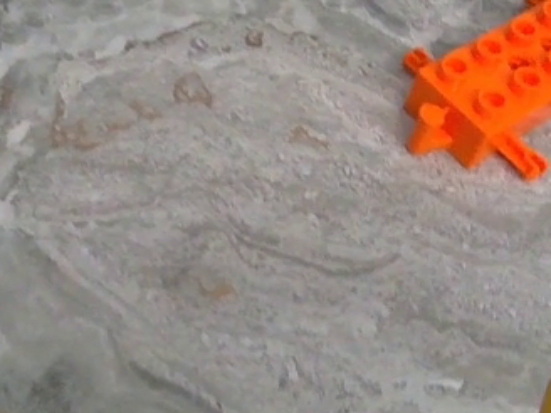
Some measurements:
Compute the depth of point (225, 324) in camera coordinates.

approx. 7.4 inches

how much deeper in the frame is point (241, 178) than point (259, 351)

approx. 1.1 inches

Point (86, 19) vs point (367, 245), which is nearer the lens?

point (367, 245)

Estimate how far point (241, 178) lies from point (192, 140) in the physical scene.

approx. 0.9 inches

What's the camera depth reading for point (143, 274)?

approx. 7.6 inches

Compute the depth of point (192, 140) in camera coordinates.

approx. 8.6 inches

